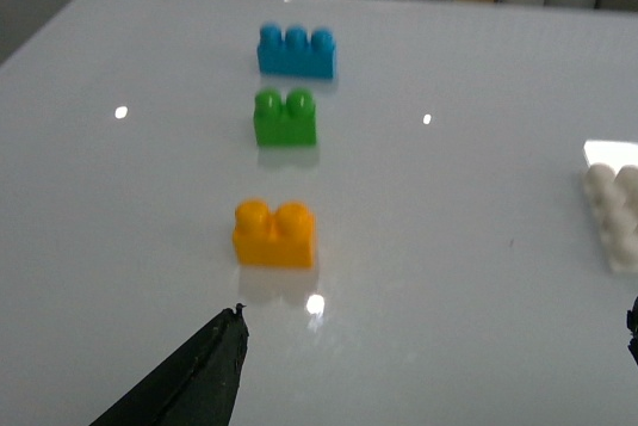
> Which direction and how far sideways to align the fingertips with the green brick? Answer in a sentence.
The left-right offset of the green brick with respect to the end effector is 10.8 cm left.
> How far in the gripper's pointing direction does the green brick lie beyond the fingertips? Answer in a sentence.
The forward offset of the green brick from the gripper's fingertips along the approach axis is 38.6 cm.
